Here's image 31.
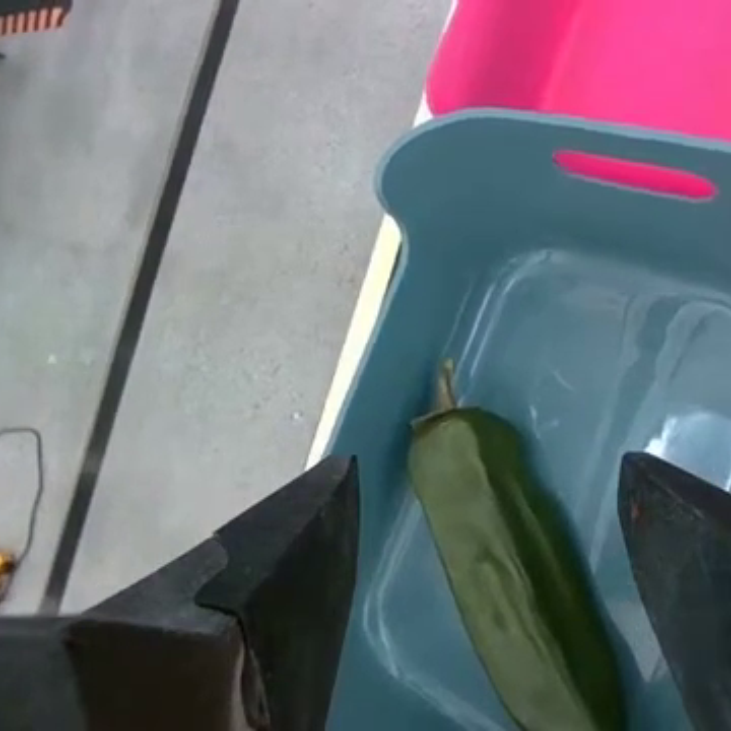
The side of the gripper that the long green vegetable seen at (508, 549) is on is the right.
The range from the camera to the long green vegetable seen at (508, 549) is 210mm.
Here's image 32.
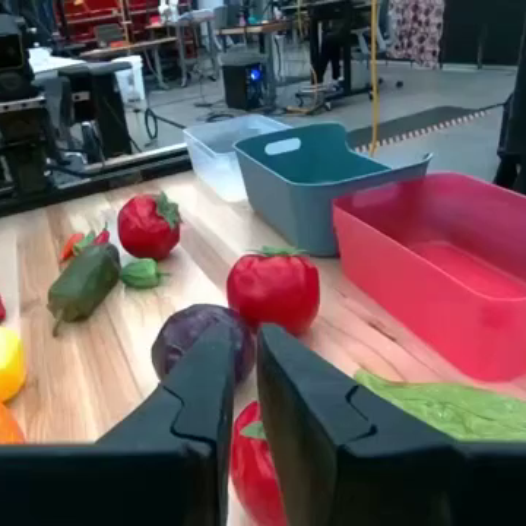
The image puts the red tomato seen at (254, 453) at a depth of 202mm.
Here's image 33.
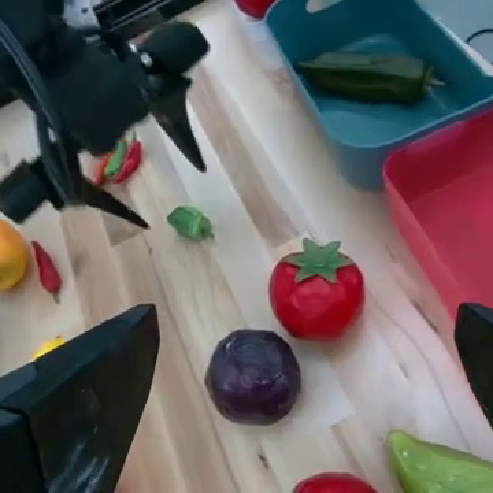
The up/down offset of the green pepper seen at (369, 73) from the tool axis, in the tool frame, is 63mm up.
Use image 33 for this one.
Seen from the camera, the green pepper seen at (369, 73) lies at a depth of 412mm.
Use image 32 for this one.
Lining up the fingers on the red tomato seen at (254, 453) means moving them 12mm right and 90mm down.
